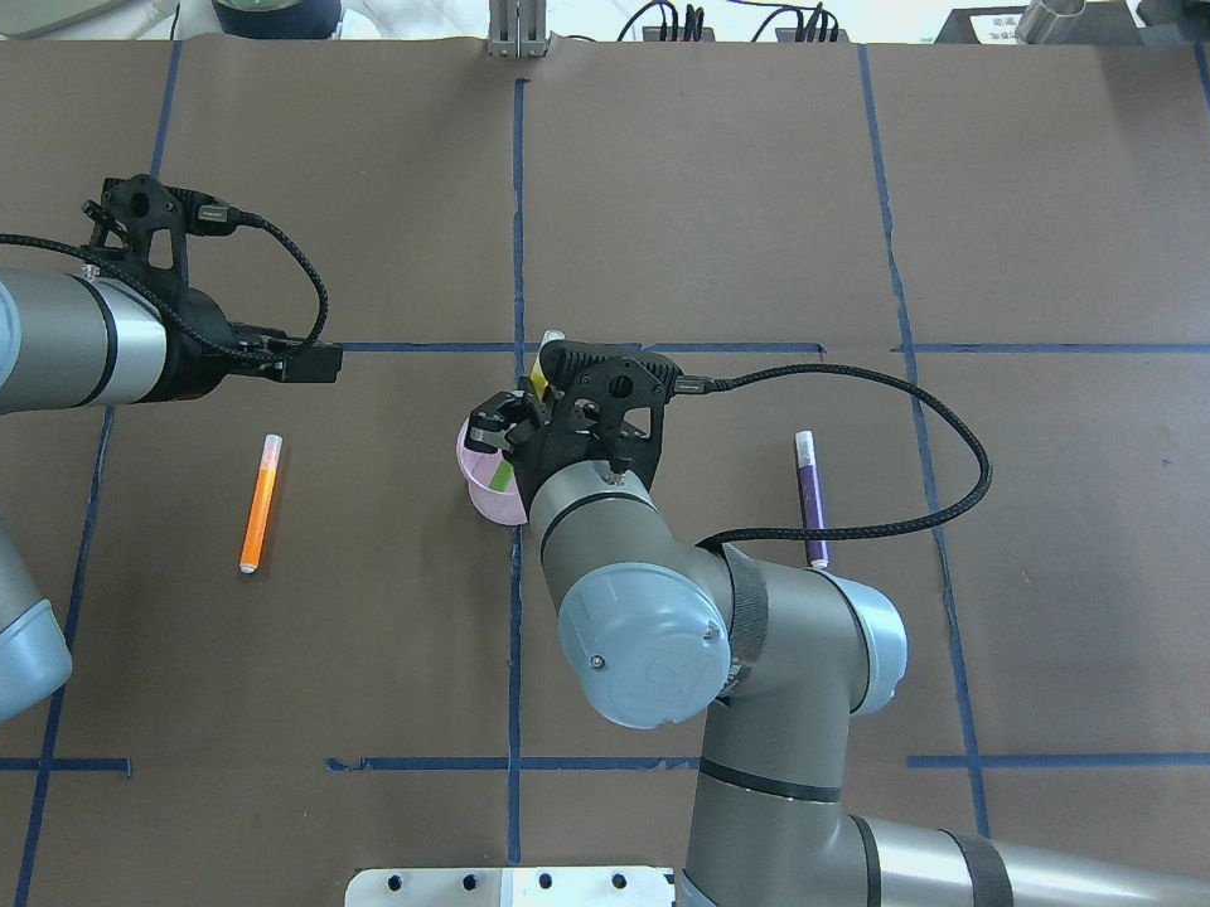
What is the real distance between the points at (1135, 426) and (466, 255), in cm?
69.3
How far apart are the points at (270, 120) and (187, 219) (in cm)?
54.1
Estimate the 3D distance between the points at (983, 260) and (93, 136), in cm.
98.1
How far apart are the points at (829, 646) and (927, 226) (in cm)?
65.6
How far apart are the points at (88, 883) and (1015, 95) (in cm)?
123.3
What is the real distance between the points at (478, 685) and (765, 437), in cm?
36.4
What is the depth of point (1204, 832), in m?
0.741
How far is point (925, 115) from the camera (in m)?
1.008
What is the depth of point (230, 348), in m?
0.570
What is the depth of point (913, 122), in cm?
100.2
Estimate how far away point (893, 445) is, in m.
0.863
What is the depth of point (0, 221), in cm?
94.3
